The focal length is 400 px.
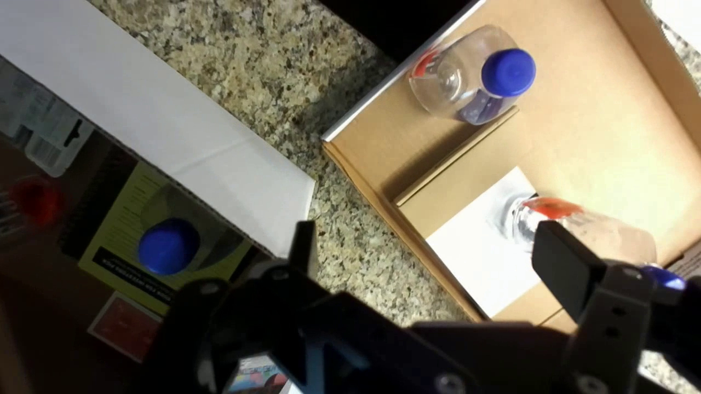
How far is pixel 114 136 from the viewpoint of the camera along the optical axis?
0.184m

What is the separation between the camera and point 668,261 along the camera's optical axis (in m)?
0.495

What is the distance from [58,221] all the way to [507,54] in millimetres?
456

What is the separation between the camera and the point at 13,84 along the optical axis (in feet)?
1.281

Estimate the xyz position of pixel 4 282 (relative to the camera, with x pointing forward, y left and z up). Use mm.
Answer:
(445, 386, -94)

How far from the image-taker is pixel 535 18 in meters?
0.420

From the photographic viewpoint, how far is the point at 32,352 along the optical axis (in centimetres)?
41.1

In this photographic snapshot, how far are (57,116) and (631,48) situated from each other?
0.599m

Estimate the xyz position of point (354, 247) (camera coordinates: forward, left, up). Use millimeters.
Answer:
(473, -1, -59)

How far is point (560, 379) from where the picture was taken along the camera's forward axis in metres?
0.073

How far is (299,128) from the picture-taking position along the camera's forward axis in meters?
0.437

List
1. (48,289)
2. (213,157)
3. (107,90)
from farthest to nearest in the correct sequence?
(48,289) → (213,157) → (107,90)

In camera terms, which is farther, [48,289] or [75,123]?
[48,289]

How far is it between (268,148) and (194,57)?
123mm

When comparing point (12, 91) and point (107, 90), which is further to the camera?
point (12, 91)

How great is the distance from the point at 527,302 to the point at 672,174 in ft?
0.737

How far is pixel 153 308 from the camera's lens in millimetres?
433
